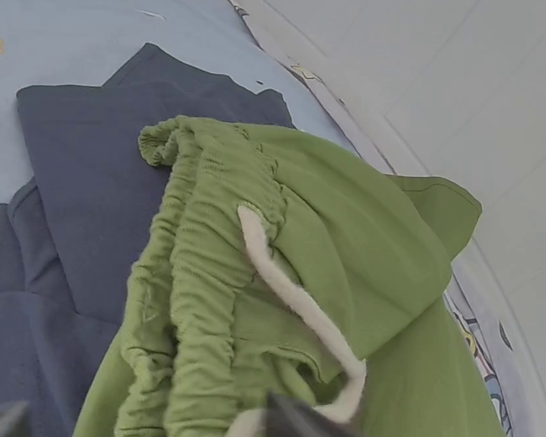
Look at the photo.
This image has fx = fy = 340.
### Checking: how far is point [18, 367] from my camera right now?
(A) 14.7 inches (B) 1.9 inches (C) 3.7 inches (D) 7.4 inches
C

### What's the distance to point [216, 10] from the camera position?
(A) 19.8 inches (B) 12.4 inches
A

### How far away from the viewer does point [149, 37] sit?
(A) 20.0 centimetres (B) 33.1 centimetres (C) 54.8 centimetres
B

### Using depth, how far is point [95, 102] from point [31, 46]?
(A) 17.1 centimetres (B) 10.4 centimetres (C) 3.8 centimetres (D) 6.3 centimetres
B

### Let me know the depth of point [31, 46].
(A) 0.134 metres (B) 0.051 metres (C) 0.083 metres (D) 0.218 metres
D

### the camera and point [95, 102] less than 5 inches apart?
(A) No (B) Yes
A

